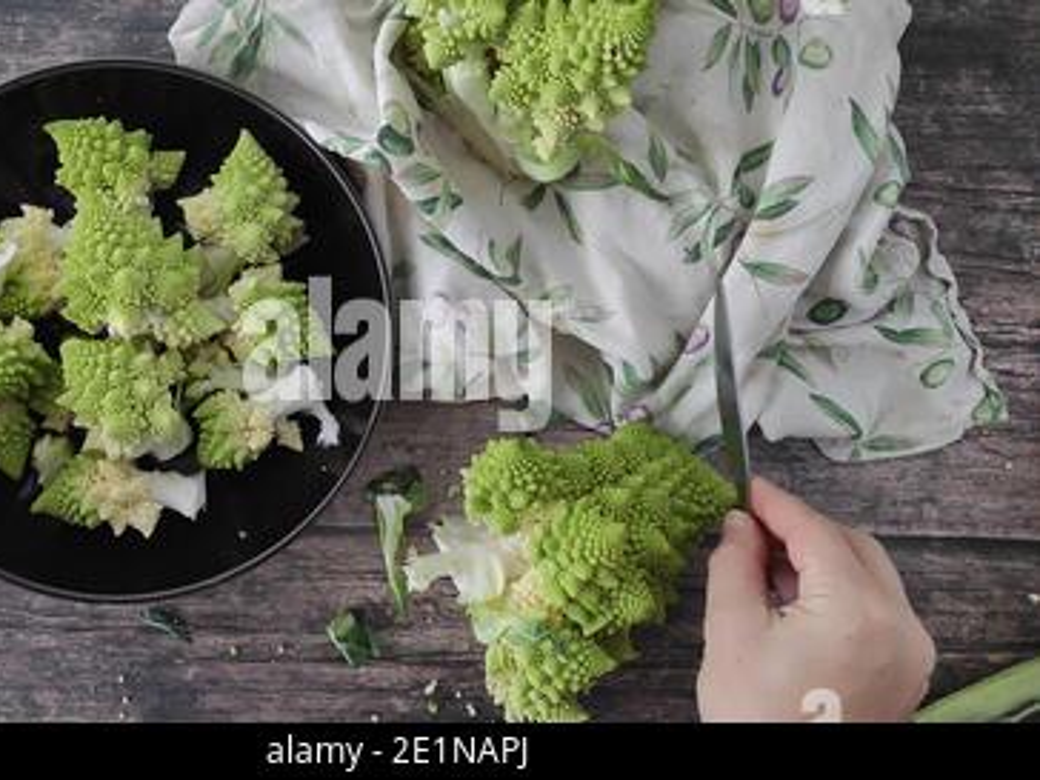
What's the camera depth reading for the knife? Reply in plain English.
Measured from the camera, the knife is 1032 mm away.
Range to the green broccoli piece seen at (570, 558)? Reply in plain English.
Judging by eye, the green broccoli piece seen at (570, 558) is 960 mm from the camera.
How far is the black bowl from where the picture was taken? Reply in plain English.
Looking through the camera, the black bowl is about 1038 mm away.
